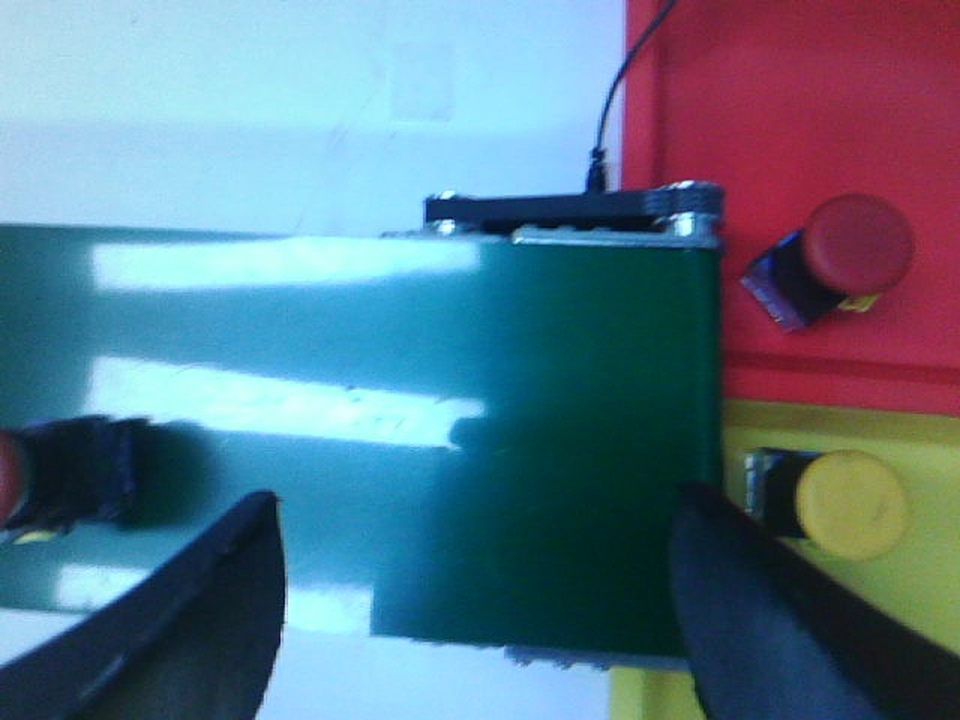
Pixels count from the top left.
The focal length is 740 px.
For the TCP to aim directly at the red button near (858, 239), the required in-plane correction is 13 centimeters to the right and 1 centimeter up.
The lateral correction needed for the yellow button near (851, 498) is to the right.
